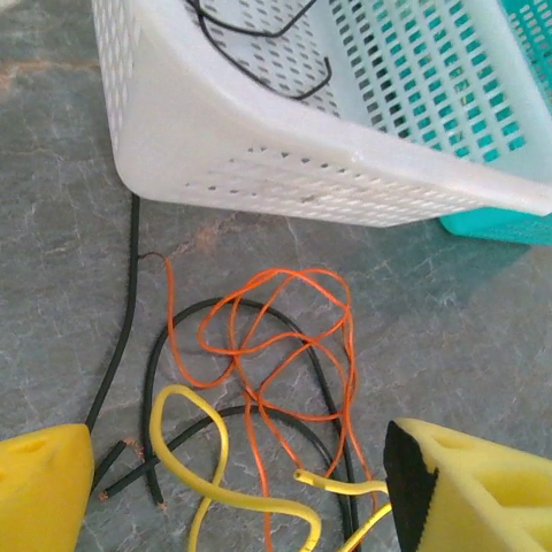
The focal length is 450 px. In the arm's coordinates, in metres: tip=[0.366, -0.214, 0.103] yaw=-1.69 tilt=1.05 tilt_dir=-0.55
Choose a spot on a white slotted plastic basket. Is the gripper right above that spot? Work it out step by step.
White slotted plastic basket: at (429, 125)
Spot straight below the gripper: (95, 466)
Error right in the picture ~ 0.176 m
Error up in the picture ~ 0.209 m
Picture right, in the arm's axes = (cos(yaw), sin(yaw)) = (cos(-1.69), sin(-1.69)) = (-0.119, -0.993)
Picture up, in the arm's axes = (-sin(yaw), cos(yaw)) = (0.993, -0.119)
Move = error right * picture right + error up * picture up = 0.176 * (-0.119, -0.993) + 0.209 * (0.993, -0.119) = (0.187, -0.200) m
Goal = tip + move = (0.366, -0.214) + (0.187, -0.200) = (0.553, -0.414) m
Length of the move = sqrt(0.187**2 + (-0.200)**2) = 0.274 m
Lined up (within 0.02 m)? 0.274 >= 0.02, so no
